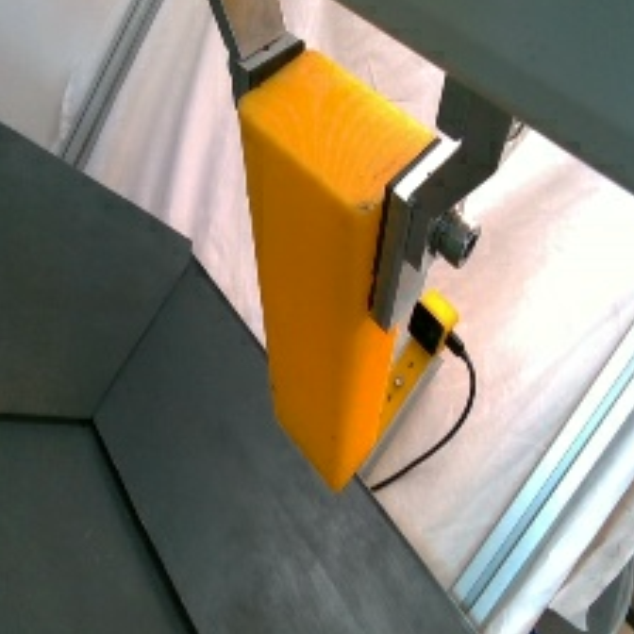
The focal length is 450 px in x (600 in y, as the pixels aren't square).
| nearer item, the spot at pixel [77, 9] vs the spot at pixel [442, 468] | spot at pixel [442, 468] |
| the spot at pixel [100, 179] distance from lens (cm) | 89.8 |
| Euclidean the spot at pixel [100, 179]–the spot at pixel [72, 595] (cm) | 72.4 |
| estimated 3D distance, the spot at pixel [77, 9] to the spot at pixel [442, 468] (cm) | 92.4 |
